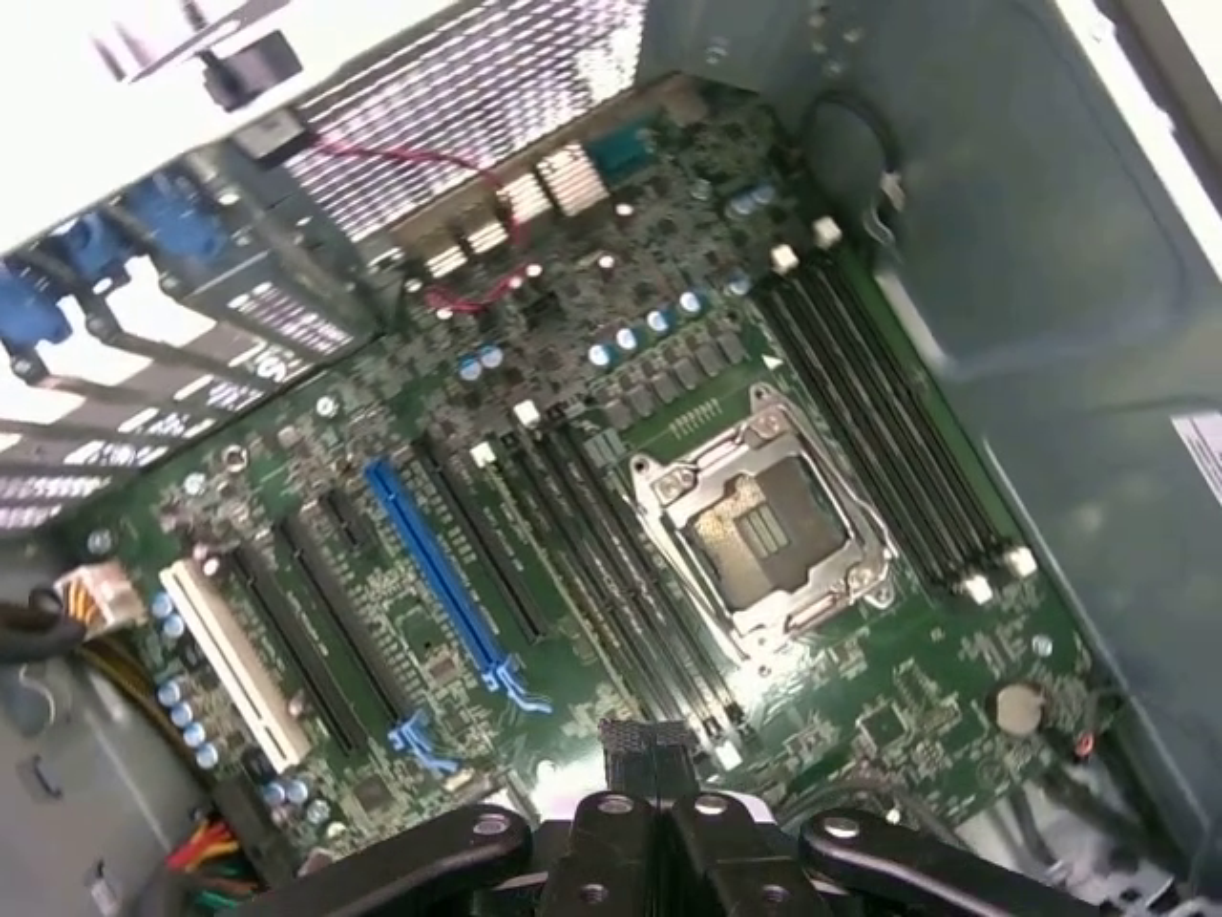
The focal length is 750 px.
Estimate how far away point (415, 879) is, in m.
0.08
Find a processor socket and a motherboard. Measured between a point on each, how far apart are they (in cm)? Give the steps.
Processor socket: at (757, 516), depth ≈ 29.6 cm
Motherboard: at (673, 482), depth ≈ 29.0 cm
Offset across the image ≈ 3.6 cm
Depth offset = 29.6 − 29.0 = 0.6 cm
Straight-line distance = √(offset across the image² + depth offset²) = √(3.6² + 0.6²) = 3.6 cm
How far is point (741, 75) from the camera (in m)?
0.24
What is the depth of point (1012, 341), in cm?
24.9
